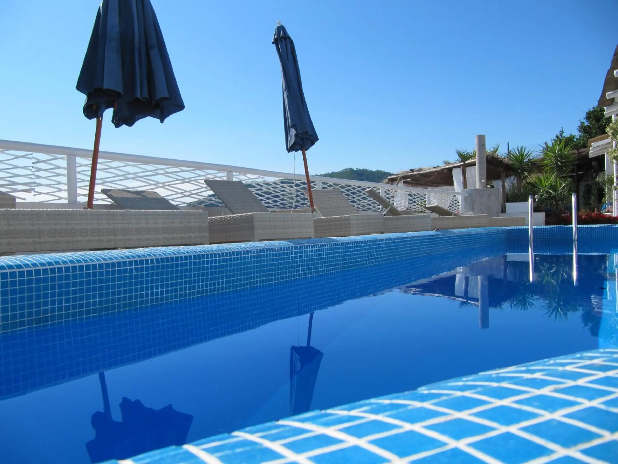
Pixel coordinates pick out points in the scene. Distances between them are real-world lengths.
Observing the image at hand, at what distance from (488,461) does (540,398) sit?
281 mm

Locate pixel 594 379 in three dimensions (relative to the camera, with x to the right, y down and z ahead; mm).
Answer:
(614, 318, 946)

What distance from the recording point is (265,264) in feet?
15.0

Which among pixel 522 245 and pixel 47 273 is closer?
pixel 47 273

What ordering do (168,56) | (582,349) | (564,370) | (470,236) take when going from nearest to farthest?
(564,370) → (582,349) → (168,56) → (470,236)

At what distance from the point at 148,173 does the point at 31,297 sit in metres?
3.59

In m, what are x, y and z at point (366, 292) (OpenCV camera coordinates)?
(0.56, 0.59, 4.28)

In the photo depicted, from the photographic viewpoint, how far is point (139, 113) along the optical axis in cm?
453

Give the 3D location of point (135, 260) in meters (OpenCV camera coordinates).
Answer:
(-1.39, 0.23, 3.50)

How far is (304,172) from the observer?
6414mm

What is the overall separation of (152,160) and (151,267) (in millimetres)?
2720

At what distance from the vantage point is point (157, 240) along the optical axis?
13.9ft

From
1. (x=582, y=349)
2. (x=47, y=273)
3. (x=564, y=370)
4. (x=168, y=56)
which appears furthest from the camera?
(x=168, y=56)

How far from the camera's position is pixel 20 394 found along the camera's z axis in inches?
73.9

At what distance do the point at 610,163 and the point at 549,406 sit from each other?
14351mm

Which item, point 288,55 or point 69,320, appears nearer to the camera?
point 69,320

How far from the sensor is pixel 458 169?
60.6ft

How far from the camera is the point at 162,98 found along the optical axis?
13.7ft

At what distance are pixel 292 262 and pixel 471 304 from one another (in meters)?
1.99

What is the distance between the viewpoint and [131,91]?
13.3 ft

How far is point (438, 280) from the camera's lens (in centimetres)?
497

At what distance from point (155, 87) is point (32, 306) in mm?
2204

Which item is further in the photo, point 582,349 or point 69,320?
point 69,320
